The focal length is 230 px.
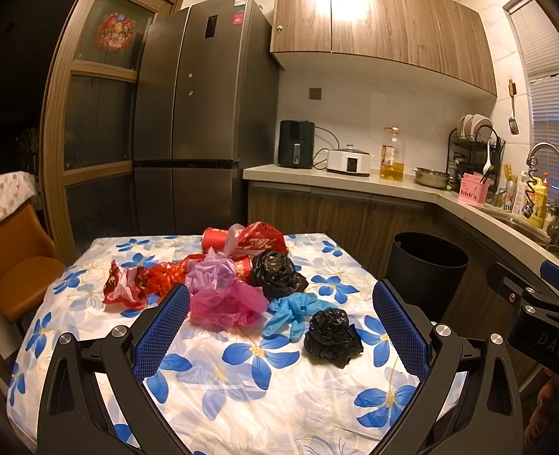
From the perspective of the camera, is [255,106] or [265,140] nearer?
[255,106]

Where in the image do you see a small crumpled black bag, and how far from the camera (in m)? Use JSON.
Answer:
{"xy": [334, 336], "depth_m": 0.261}

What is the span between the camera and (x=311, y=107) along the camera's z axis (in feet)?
4.636

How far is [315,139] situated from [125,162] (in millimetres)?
1274

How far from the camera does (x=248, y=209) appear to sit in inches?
45.97

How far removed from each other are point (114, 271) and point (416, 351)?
0.406 metres

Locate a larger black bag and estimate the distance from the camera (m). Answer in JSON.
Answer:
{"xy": [276, 273], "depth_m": 0.351}

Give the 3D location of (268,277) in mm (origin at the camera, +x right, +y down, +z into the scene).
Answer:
(-17, 77, 344)

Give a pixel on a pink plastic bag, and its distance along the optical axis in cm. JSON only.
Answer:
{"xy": [227, 306], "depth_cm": 30.3}

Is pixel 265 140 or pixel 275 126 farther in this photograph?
pixel 275 126

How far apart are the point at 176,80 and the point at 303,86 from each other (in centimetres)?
89.4

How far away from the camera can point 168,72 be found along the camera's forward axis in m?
0.882

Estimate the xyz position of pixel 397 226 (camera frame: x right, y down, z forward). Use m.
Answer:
(0.579, -0.001, 1.002)

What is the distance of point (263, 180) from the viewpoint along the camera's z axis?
109.6 centimetres

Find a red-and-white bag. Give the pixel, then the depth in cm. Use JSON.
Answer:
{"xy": [258, 238], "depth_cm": 42.6}

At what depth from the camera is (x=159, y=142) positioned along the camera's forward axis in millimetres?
1022

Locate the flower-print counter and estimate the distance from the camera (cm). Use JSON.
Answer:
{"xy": [247, 401], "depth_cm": 19.9}

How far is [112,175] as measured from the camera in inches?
40.26

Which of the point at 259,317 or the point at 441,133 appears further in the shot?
the point at 441,133

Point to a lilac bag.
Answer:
(212, 271)

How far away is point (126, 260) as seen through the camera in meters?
0.440

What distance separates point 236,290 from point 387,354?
0.810ft

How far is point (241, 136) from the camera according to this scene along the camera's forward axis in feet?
3.316
